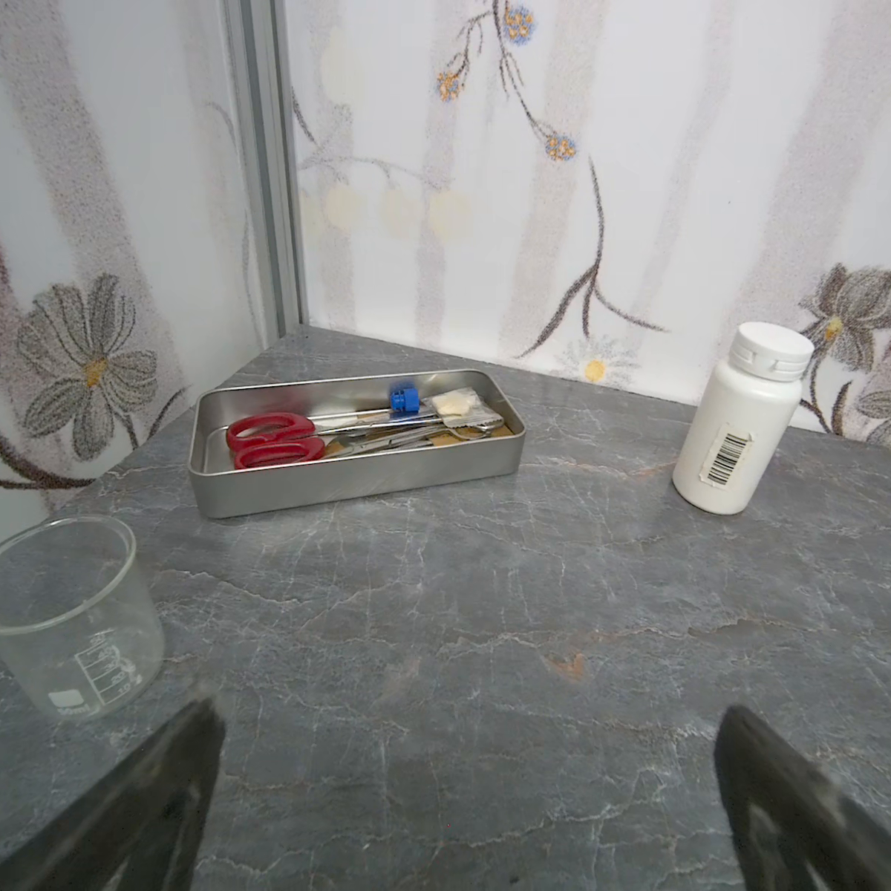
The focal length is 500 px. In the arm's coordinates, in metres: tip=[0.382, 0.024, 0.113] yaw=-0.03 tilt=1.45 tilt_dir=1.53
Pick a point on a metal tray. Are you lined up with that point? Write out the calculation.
Metal tray: pixel (353, 482)
Going straight down, the gripper lands: below the picture
Gap right in the picture ≈ -0.054 m
Gap up in the picture ≈ 0.181 m
Picture right, in the arm's axes = (cos(yaw), sin(yaw)) = (cos(-0.03), sin(-0.03)) = (1.000, -0.030)
Picture up, in the arm's axes = (-sin(yaw), cos(yaw)) = (0.030, 1.000)
Move = gap right × picture right + gap up × picture up = -0.054 × (1.000, -0.030) + 0.181 × (0.030, 1.000) = (-0.049, 0.183) m
New position = tip + move = (0.382, 0.024) + (-0.049, 0.183) = (0.333, 0.207) m
Length of the move = √((-0.049)² + 0.183²) = 0.189 m
Lined up (within 0.02 m)? 0.189 ≥ 0.02, so no
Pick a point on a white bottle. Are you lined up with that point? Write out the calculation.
White bottle: pixel (731, 433)
Going straight down, the gripper lands: below the picture
Gap right in the picture ≈ 0.164 m
Gap up in the picture ≈ 0.193 m
Picture right, in the arm's axes = (cos(yaw), sin(yaw)) = (cos(-0.03), sin(-0.03)) = (1.000, -0.030)
Picture up, in the arm's axes = (-sin(yaw), cos(yaw)) = (0.030, 1.000)
Move = gap right × picture right + gap up × picture up = 0.164 × (1.000, -0.030) + 0.193 × (0.030, 1.000) = (0.170, 0.188) m
New position = tip + move = (0.382, 0.024) + (0.170, 0.188) = (0.552, 0.212) m
Length of the move = √(0.170² + 0.188²) = 0.253 m
Lined up (within 0.02 m)? 0.253 ≥ 0.02, so no
